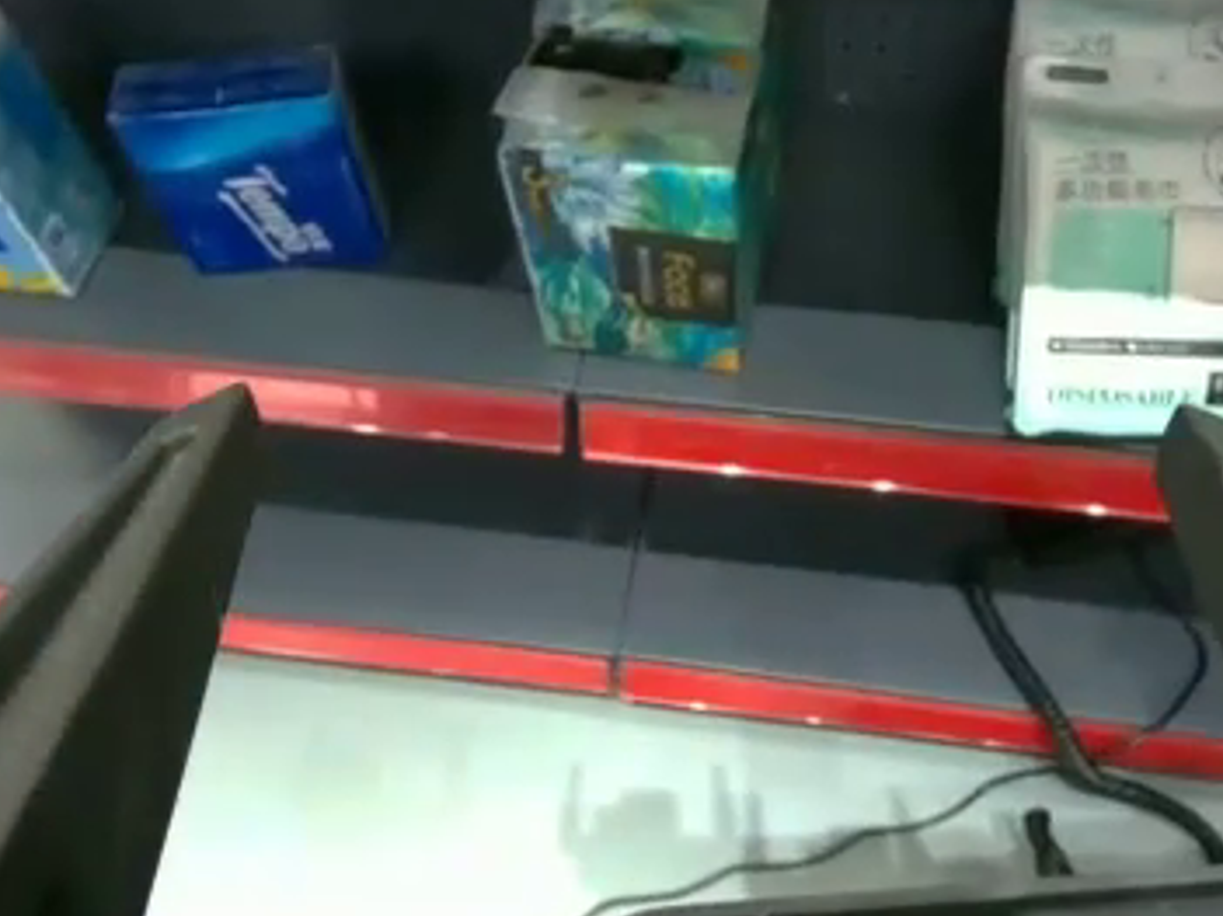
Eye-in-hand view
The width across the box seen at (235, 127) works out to 15 cm.
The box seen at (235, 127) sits 71 cm from the camera.
